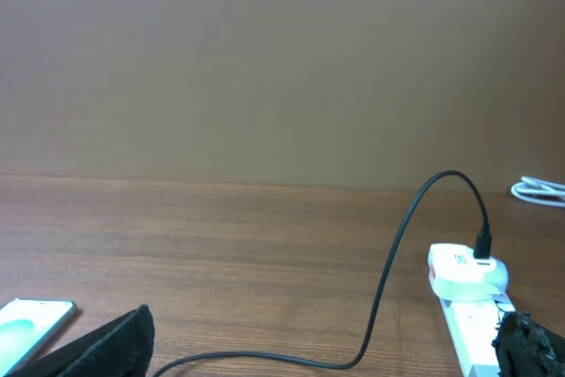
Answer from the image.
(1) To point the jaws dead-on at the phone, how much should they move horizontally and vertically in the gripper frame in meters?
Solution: 0.280 m left, 0.171 m down
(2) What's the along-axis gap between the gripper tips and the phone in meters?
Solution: 0.164 m
